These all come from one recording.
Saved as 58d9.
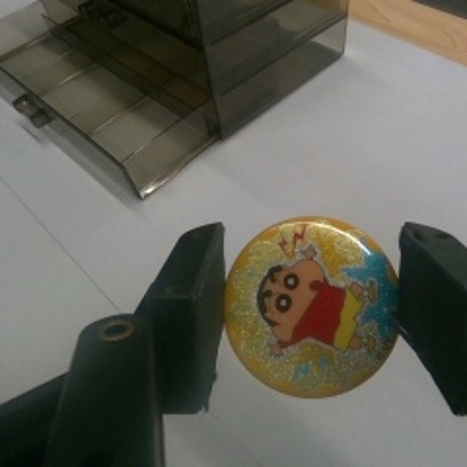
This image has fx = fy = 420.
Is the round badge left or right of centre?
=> right
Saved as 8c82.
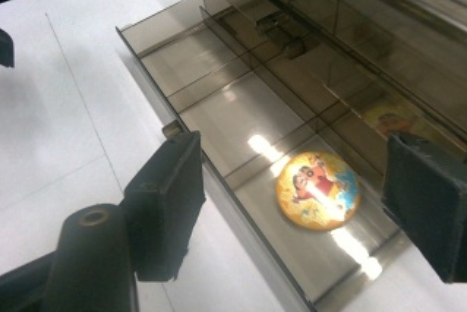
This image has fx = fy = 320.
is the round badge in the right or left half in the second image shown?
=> right
